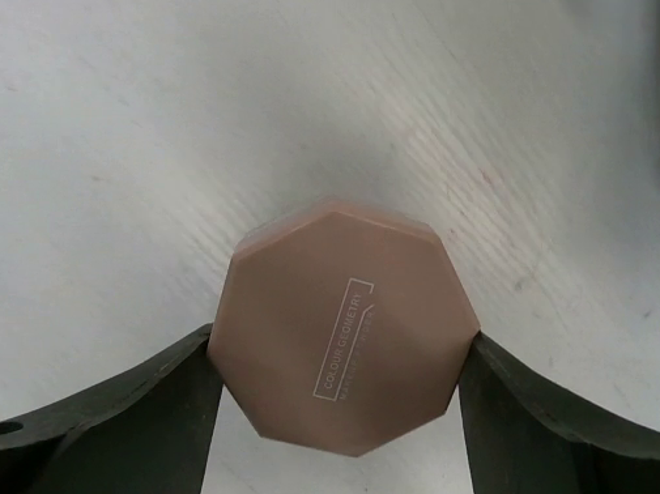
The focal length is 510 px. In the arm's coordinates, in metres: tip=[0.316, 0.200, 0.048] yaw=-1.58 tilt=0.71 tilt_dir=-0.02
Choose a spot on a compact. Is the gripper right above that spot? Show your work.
Compact: pixel (344, 343)
Going straight down, the gripper lands at: (342, 338)
Error right in the image ≈ 0.001 m
Error up in the image ≈ 0.006 m
Image right, in the arm's axes = (cos(yaw), sin(yaw)) = (cos(-1.58), sin(-1.58)) = (-0.009, -1.000)
Image up, in the arm's axes = (-sin(yaw), cos(yaw)) = (1.000, -0.009)
Move = error right × image right + error up × image up = 0.001 × (-0.009, -1.000) + 0.006 × (1.000, -0.009) = (0.006, -0.001) m
Goal = tip + move = (0.316, 0.200) + (0.006, -0.001) = (0.322, 0.199) m
Distance to move = √(0.006² + (-0.001)²) = 0.006 m
Lined up (within 0.02 m)? 0.006 < 0.02, so yes
